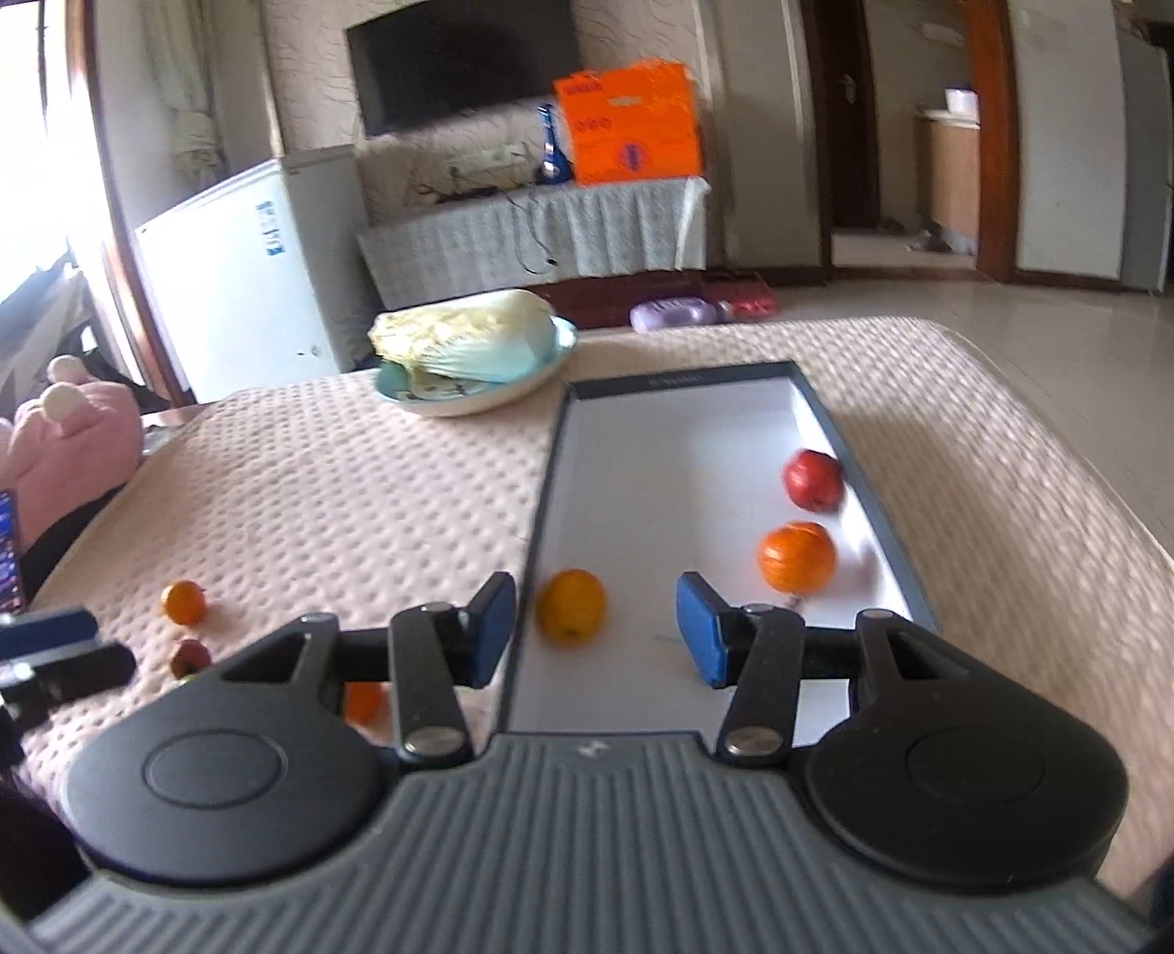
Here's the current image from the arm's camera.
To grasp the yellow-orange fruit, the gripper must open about three centimetres.
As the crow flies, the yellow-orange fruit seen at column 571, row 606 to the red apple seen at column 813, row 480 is fifteen centimetres.
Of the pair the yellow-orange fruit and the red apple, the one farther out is the red apple.
